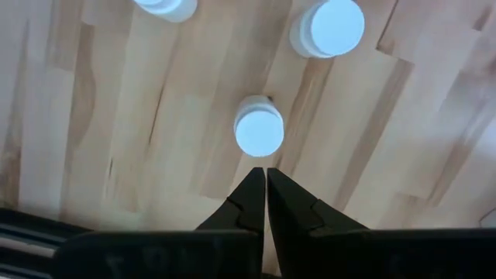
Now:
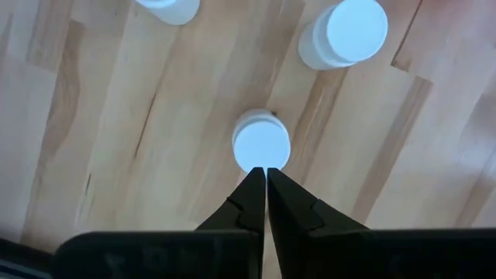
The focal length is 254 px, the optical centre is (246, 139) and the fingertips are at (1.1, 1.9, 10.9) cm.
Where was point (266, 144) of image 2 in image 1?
[263, 131]
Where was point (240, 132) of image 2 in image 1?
[240, 119]
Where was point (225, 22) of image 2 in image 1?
[221, 17]
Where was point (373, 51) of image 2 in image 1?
[352, 45]
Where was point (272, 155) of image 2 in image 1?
[269, 139]
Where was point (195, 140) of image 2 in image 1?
[202, 124]
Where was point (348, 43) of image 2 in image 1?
[329, 40]
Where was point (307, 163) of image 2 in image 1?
[302, 139]
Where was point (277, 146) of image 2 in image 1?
[272, 132]
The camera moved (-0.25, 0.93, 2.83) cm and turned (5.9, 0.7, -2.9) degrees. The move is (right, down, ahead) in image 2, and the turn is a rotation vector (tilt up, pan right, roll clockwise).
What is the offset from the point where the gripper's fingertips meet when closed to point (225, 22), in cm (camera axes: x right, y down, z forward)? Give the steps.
In image 1: (221, 17)
Lens distortion: small
Without the rotation = (221, 17) rotated by (-5.9, -0.7, 2.9) degrees = (224, 47)
Parallax in y = 47 - 22 = 25 px
Pixels from centre = 47 - 139 = -92 px
Depth = (focal length × move down - pixels from centre × move ahead) / parallax = (254 × 0.93 - (-92) × 2.83) / 25 = (236.22 - (-260.36)) / 25 = 496.58 / 25 = 19.9 cm
Right of the camera = (x - centre x) × depth / focal length = (225 - 246) × 19.9 / 254 = -1.6 cm
Down from the camera = (y - centre y) × depth / focal length = (22 - 139) × 19.9 / 254 = -9.2 cm
From the fingertips = (right, down, depth) - fingertips = (-1.6, -9.2, 19.9) - (1.1, 1.9, 10.9) = (-2.7, -11.1, 9.0) cm
Between the fingers? no
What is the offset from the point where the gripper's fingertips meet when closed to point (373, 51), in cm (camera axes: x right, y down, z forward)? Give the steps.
In image 1: (352, 45)
Lens distortion: small
Without the rotation = (352, 45) rotated by (-5.9, -0.7, 2.9) degrees = (349, 79)
Parallax in y = 79 - 51 = 28 px
Pixels from centre = 79 - 139 = -60 px
Depth = (focal length × move down - pixels from centre × move ahead) / parallax = (254 × 0.93 - (-60) × 2.83) / 28 = (236.22 - (-169.8)) / 28 = 406.02 / 28 = 14.5 cm
Right of the camera = (x - centre x) × depth / focal length = (373 - 246) × 14.5 / 254 = 7.2 cm
Down from the camera = (y - centre y) × depth / focal length = (51 - 139) × 14.5 / 254 = -5.0 cm
From the fingertips = (right, down, depth) - fingertips = (7.2, -5.0, 14.5) - (1.1, 1.9, 10.9) = (6.1, -6.9, 3.6) cm
Between the fingers? no
